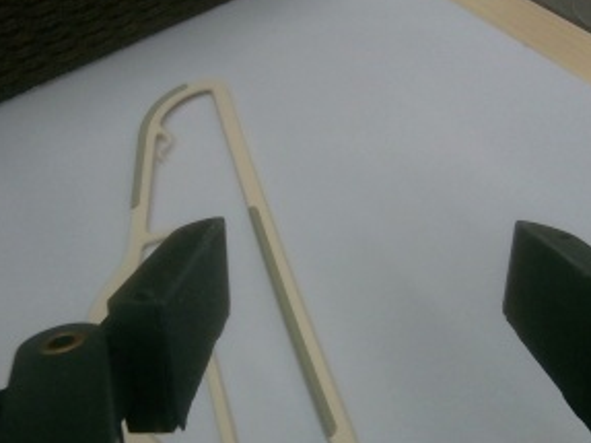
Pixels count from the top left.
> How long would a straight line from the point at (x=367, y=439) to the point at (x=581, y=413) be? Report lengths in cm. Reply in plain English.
The direct distance between the point at (x=367, y=439) and the point at (x=581, y=413) works out to 17.0 cm.
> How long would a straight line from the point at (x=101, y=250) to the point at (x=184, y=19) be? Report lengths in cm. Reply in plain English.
The direct distance between the point at (x=101, y=250) and the point at (x=184, y=19) works out to 24.2 cm.
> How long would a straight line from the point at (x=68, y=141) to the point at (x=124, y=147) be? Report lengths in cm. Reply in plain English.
The direct distance between the point at (x=68, y=141) and the point at (x=124, y=147) works out to 4.4 cm.
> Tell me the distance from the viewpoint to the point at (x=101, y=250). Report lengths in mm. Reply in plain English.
The point at (x=101, y=250) sits 294 mm from the camera.
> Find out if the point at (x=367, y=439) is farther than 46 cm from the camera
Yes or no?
no
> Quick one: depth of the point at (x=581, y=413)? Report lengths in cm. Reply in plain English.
The z-distance from the camera to the point at (x=581, y=413) is 7.4 cm.
